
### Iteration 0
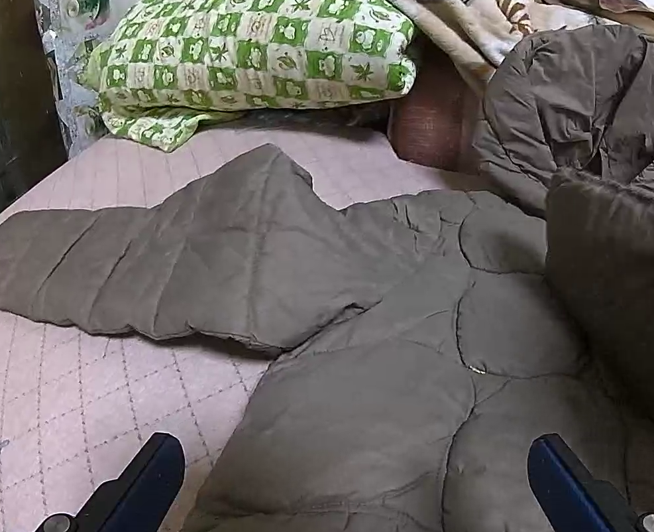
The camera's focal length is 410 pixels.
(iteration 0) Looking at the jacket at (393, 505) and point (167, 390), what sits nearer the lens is the jacket at (393, 505).

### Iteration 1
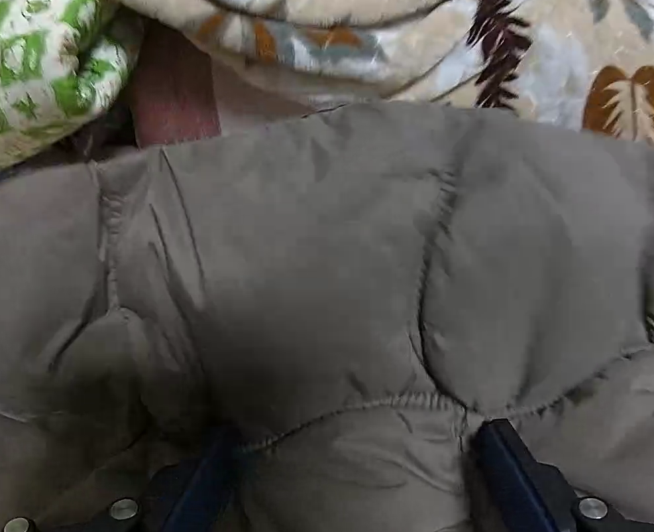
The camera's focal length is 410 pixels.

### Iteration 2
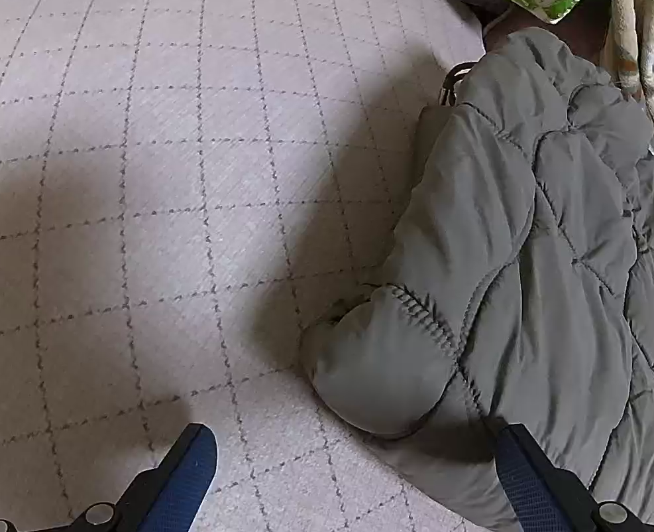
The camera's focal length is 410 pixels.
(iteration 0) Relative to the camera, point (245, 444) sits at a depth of 161 millimetres.
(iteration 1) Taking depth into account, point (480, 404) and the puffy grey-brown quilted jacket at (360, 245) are 59 millimetres apart.
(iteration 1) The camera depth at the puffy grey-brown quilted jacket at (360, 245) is 120 millimetres.
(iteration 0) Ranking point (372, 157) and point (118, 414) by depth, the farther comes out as point (372, 157).
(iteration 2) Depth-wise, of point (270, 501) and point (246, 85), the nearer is point (270, 501).
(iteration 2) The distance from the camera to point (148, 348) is 132 millimetres.
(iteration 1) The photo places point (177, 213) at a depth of 126 millimetres.
